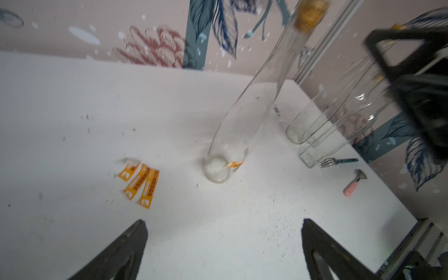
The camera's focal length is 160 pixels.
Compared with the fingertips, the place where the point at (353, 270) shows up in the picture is lower.
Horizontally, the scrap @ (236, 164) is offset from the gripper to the right.
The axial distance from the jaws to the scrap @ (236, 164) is 17.8 cm.
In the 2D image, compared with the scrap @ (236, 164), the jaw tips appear lower.
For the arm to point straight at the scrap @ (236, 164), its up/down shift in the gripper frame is 8.6 cm down.
